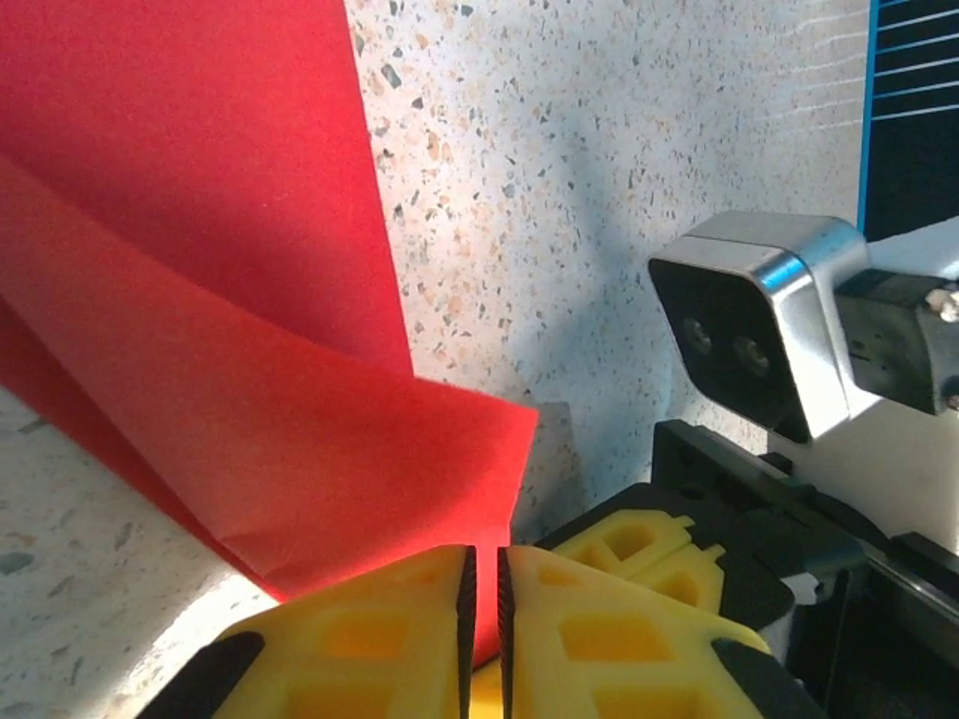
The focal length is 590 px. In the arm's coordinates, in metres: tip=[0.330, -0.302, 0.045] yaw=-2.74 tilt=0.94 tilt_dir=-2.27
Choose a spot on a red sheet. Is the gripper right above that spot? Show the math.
Red sheet: pixel (201, 321)
Going straight down, the gripper lands at: (429, 550)
Error right in the picture: about -0.034 m
Error up in the picture: about 0.040 m
Picture right, in the arm's axes = (cos(yaw), sin(yaw)) = (cos(-2.74), sin(-2.74)) = (-0.920, -0.391)
Picture up, in the arm's axes = (-sin(yaw), cos(yaw)) = (0.391, -0.920)
Move = error right * picture right + error up * picture up = -0.034 * (-0.920, -0.391) + 0.040 * (0.391, -0.920) = (0.047, -0.024) m
New position = tip + move = (0.330, -0.302) + (0.047, -0.024) = (0.377, -0.326) m
Distance to move = sqrt(0.047^2 + (-0.024)^2) = 0.053 m
Lined up (within 0.02 m)? 0.053 >= 0.02, so no
